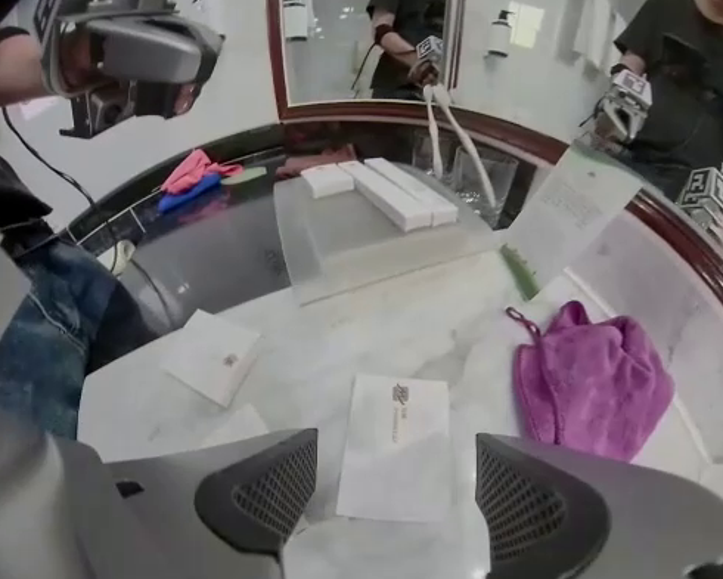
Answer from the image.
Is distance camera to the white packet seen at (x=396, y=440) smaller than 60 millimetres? No
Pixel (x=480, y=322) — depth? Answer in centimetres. 17.1 centimetres
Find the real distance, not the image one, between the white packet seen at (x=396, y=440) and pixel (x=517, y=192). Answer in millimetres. 327 millimetres
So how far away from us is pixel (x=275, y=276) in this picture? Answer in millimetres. 232 millimetres
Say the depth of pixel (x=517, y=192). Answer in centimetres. 25.1 centimetres
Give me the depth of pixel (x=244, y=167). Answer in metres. 0.542 metres
